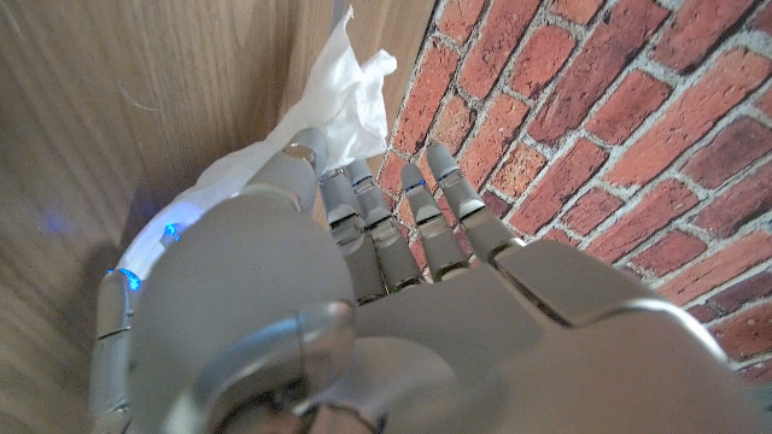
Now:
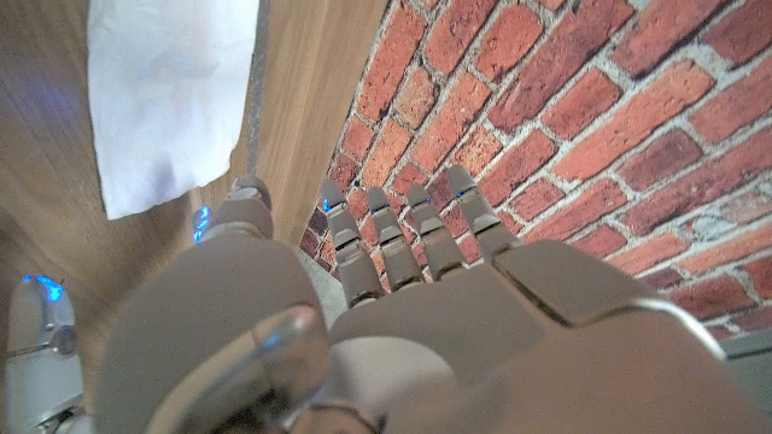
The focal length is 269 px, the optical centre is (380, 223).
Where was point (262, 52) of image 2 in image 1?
hidden
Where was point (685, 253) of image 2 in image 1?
out of view
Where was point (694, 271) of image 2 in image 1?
out of view
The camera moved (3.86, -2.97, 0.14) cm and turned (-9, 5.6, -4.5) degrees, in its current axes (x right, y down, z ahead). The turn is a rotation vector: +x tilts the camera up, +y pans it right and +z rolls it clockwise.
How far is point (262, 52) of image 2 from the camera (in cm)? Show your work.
Match in image 1: hidden, so can't triangulate
Estimated depth ~ 30.0 cm
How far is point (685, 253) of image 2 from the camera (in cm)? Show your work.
Match in image 1: out of view, so can't triangulate
Estimated depth ~ 50.5 cm
